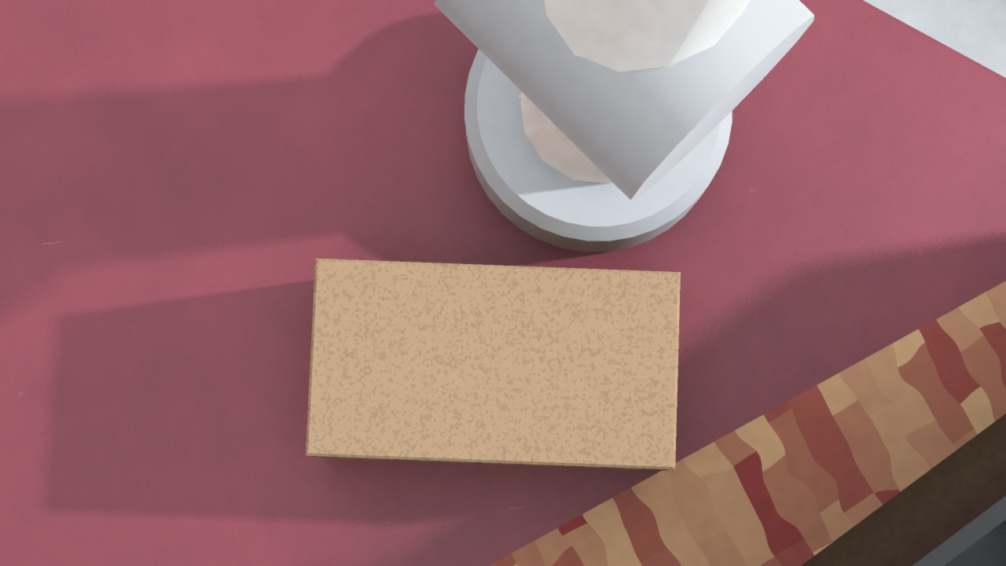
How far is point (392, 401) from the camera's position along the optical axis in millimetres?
521

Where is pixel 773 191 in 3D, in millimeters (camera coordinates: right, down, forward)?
(89, -30, 580)

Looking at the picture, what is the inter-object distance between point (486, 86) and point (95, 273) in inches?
5.68

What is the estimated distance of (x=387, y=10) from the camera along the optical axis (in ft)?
1.924

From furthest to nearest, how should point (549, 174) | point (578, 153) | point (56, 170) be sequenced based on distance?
point (56, 170) > point (549, 174) > point (578, 153)

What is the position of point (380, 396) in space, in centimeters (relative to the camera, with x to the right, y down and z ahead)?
(-3.7, 3.4, 52.1)

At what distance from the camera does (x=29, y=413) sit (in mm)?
571

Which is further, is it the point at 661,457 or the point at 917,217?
the point at 917,217

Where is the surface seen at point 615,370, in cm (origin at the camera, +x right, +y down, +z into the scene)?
(3.4, 2.6, 52.2)

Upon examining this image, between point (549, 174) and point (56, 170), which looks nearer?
point (549, 174)

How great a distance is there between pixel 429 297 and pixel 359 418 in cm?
4.2

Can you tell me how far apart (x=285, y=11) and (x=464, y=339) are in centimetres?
13.9

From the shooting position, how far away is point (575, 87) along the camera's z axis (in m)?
0.417

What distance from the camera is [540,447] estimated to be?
0.520 meters

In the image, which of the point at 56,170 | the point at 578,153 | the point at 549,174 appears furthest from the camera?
the point at 56,170

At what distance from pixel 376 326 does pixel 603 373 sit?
0.226 feet

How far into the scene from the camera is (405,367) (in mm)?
522

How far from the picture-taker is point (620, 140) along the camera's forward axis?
0.418 metres

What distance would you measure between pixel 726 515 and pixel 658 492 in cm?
2.3

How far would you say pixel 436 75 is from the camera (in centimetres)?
58.4

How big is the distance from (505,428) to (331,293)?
0.066m

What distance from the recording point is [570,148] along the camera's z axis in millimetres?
502
